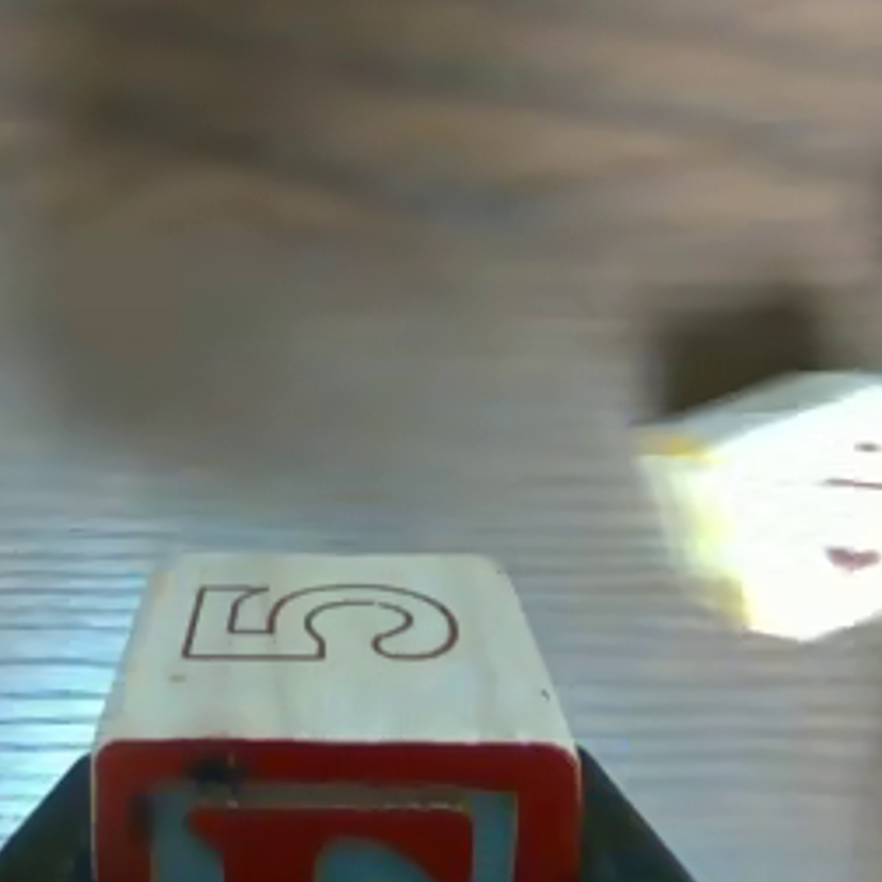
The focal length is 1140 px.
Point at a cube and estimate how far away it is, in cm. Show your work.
Location: (337, 768)
Edge pixels: (96, 801), (579, 801)
Size in the image = 579 − 96 = 483 px
True size ≈ 2.9 cm
Distance from the camera = focal length × true size / size in the image = 1140 × 2.9 / 483 = 6.8 cm
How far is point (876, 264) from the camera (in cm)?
19.1
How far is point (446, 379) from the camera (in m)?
0.188
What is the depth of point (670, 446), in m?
0.183
